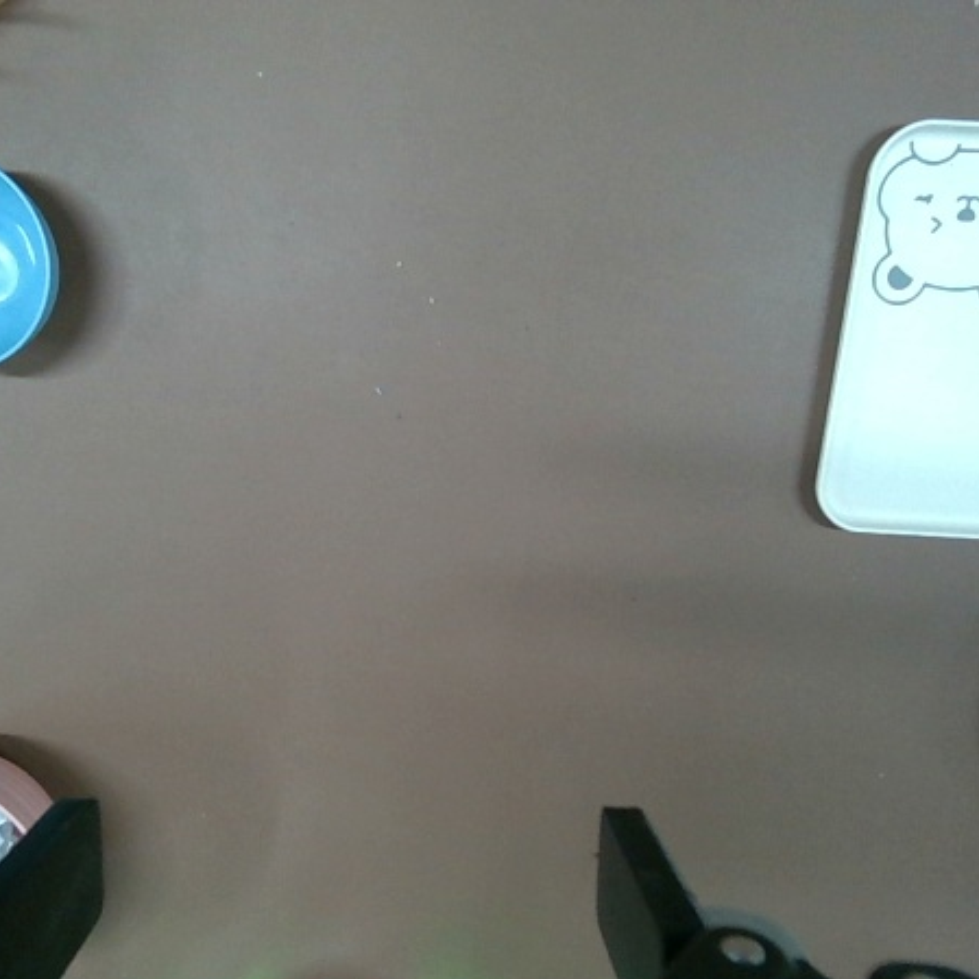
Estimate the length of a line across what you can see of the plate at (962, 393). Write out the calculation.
Actual size ≈ 27.1 cm
Edges: (955, 536), (974, 122)
Apparent size = √((974 − 955)² + (536 − 122)²) = 414 px
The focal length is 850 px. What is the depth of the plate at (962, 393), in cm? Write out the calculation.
Depth = focal length × actual size ÷ apparent size = 850 × 27.1 ÷ 414 = 55.6 cm
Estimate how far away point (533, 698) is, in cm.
63.6
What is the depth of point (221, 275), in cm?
57.4
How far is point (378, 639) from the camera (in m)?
0.63
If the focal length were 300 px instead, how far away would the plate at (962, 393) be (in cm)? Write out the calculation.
Depth = focal length × actual size ÷ apparent size = 300 × 27.1 ÷ 414 = 19.6 cm
